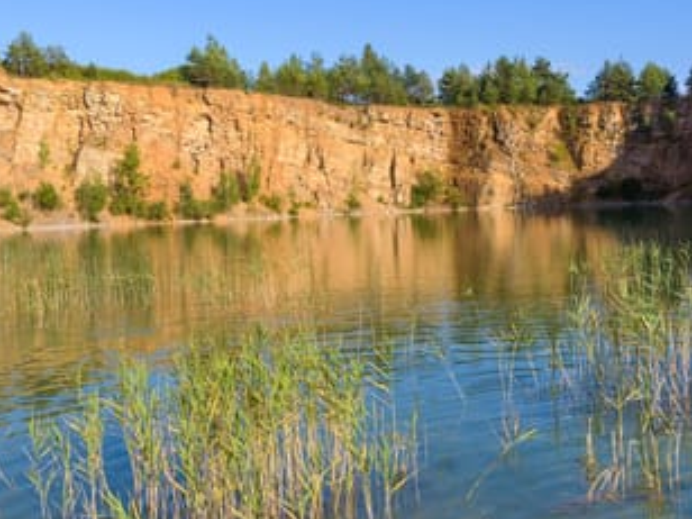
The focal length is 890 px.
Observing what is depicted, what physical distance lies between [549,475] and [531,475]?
167 mm

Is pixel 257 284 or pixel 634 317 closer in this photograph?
pixel 634 317

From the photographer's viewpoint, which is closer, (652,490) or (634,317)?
(652,490)

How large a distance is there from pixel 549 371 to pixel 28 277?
19380mm

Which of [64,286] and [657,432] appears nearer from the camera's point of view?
[657,432]

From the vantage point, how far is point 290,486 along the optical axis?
6.89 m

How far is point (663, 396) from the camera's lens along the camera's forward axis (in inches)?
427

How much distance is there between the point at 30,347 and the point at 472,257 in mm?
19884

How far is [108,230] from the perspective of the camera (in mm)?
65919

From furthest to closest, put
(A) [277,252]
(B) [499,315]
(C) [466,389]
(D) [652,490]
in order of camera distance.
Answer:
1. (A) [277,252]
2. (B) [499,315]
3. (C) [466,389]
4. (D) [652,490]

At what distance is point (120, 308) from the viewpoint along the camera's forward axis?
71.5 feet

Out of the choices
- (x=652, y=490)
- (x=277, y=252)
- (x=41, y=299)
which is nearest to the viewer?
(x=652, y=490)

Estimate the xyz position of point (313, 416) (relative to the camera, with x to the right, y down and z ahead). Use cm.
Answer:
(-28, 130, 732)

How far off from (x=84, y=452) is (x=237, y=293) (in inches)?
541

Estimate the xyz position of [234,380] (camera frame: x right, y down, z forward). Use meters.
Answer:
(-0.94, 1.02, 7.37)

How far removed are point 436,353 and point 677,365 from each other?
12.4ft

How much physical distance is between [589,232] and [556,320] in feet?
94.5

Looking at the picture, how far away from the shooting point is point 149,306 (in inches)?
865

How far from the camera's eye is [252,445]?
672 centimetres

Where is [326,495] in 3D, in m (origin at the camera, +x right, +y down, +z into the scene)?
(-0.18, 2.13, 7.97)

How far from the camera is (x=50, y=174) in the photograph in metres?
75.2

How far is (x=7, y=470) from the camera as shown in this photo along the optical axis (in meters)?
9.13

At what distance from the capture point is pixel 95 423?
22.4 feet
